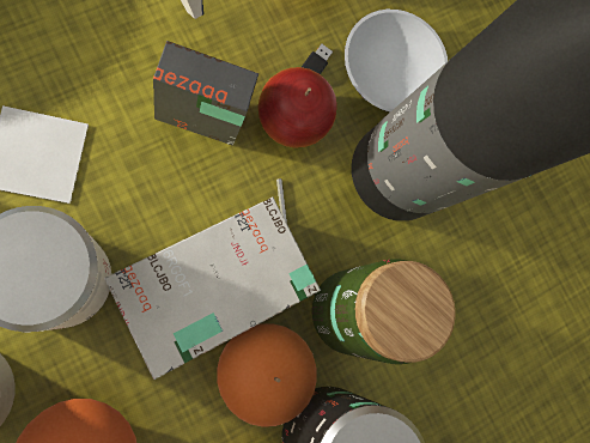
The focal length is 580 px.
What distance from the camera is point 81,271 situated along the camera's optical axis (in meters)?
0.33

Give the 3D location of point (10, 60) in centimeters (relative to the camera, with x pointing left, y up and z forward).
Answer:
(22.6, 12.8, 45.0)

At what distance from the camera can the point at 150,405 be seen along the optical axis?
1.423ft

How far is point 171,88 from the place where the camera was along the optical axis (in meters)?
0.40

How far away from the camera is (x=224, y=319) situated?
39.1 cm

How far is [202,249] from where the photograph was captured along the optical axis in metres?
0.40

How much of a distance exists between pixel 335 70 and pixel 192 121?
0.14 meters

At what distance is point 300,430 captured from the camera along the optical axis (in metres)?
0.40

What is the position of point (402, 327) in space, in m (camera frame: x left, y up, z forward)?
(-0.067, -0.066, 0.364)

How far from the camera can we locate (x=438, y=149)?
359 millimetres

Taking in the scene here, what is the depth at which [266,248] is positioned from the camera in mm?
405

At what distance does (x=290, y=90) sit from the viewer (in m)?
0.44

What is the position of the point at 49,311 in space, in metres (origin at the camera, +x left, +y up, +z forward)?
(0.141, -0.052, 0.326)
